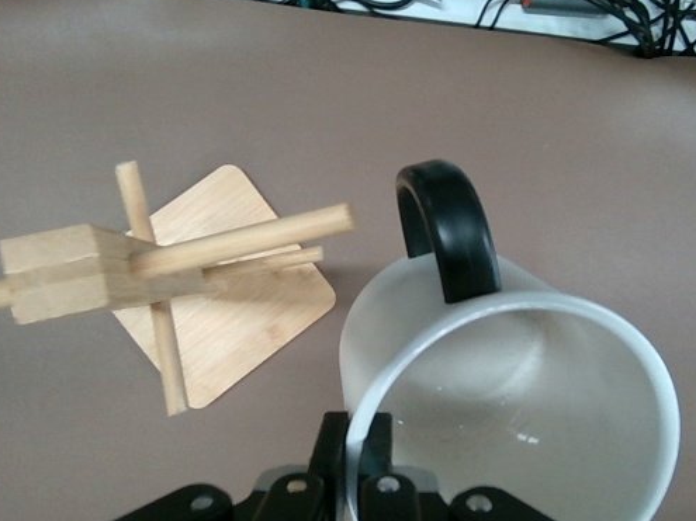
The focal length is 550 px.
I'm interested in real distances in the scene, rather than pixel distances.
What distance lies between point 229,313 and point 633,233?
0.411 m

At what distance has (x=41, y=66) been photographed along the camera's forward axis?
49.7 cm

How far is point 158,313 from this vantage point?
275 millimetres

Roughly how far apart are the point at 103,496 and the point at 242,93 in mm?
376

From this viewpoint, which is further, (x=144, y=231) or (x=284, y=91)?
(x=284, y=91)

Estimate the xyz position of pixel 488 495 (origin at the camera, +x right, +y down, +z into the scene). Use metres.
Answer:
(0.029, 0.048, 0.110)

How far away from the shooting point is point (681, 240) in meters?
0.549

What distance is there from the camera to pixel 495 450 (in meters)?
0.211

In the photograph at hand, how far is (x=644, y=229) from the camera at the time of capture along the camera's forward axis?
546mm

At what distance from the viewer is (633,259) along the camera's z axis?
543mm

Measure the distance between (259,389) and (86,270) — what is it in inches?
14.04

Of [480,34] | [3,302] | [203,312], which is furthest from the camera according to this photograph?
[480,34]

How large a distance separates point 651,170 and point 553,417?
17.89 inches

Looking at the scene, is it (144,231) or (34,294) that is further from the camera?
(144,231)

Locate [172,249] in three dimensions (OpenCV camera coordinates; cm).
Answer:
(-6.0, -0.4, 19.1)

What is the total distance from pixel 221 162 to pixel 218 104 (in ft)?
0.177

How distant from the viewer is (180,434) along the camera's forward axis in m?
0.491

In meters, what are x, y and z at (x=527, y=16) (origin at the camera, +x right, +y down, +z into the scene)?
(0.188, -0.256, 0.553)

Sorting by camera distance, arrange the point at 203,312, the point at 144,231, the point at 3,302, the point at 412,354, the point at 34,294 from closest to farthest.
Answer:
the point at 412,354 < the point at 34,294 < the point at 3,302 < the point at 144,231 < the point at 203,312

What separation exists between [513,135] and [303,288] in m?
0.260

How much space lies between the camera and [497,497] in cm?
10.9

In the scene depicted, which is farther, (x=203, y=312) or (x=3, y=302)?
(x=203, y=312)

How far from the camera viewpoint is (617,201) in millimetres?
545
